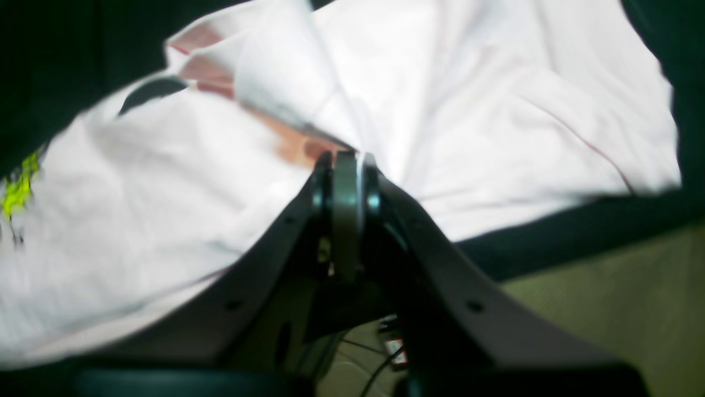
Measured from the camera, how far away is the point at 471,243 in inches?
7.86

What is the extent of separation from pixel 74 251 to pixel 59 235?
0.027 m

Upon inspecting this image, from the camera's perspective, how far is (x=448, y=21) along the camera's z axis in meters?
0.187

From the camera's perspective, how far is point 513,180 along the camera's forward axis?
191 mm

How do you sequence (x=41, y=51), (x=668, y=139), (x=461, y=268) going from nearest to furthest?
(x=461, y=268) < (x=668, y=139) < (x=41, y=51)

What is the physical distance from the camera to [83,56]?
23.5cm

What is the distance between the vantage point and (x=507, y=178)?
0.191 metres

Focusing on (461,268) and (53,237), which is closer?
(461,268)

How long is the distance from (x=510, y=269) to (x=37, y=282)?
37.5 centimetres

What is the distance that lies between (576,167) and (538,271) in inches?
2.71

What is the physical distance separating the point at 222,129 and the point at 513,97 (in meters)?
0.190

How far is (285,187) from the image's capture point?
0.652 ft

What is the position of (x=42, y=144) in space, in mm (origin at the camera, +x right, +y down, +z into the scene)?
(-263, -46, 251)

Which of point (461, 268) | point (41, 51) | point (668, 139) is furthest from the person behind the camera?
point (41, 51)

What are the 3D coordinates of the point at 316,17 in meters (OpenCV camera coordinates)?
(-0.025, -0.122, 0.203)

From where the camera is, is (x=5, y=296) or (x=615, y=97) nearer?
(x=615, y=97)

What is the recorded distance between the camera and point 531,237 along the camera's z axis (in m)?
0.194

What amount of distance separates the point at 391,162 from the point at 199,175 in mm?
131

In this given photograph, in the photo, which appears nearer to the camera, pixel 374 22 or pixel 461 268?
pixel 461 268

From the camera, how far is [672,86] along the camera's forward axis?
17.2 cm

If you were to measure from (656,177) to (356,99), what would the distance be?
187 mm

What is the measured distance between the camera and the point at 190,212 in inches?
8.28

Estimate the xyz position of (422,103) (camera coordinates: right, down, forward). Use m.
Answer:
(0.044, -0.061, 0.196)
